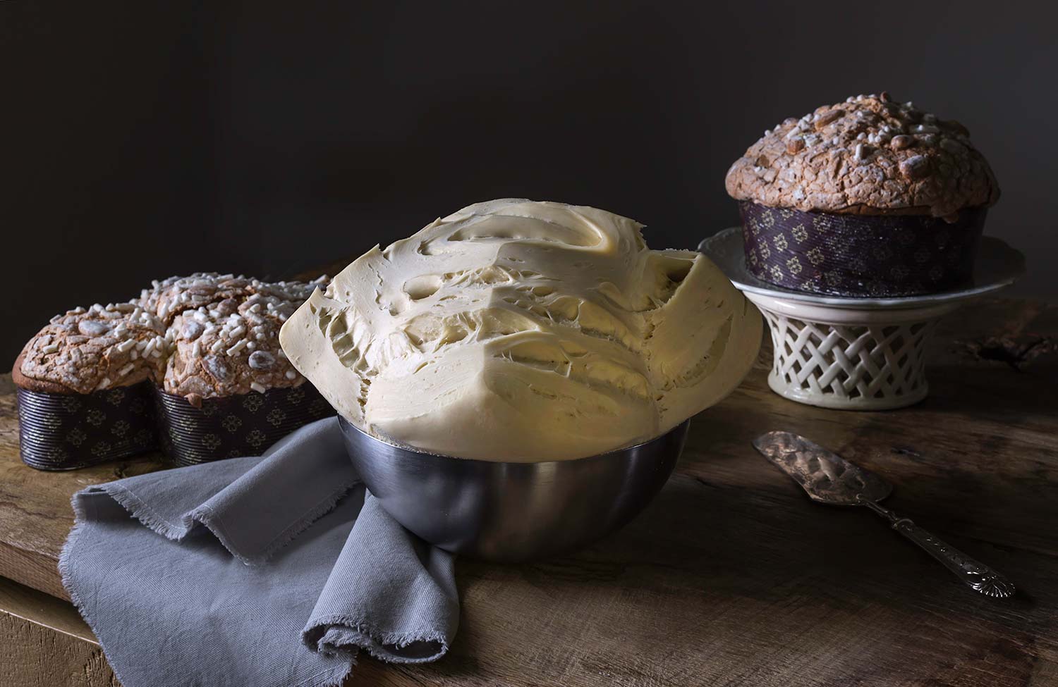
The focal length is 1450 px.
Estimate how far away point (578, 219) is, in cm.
99.2
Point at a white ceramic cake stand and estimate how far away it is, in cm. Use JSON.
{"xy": [854, 332], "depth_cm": 121.7}
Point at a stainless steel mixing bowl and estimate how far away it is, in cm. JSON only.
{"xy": [513, 496], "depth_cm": 91.2}
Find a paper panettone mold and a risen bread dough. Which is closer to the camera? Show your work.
Paper panettone mold: pixel (165, 374), depth ≈ 109.3 cm
Risen bread dough: pixel (525, 334), depth ≈ 89.3 cm
Depths: 89.3 < 109.3
Answer: risen bread dough
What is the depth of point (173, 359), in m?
1.094
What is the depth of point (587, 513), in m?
0.936
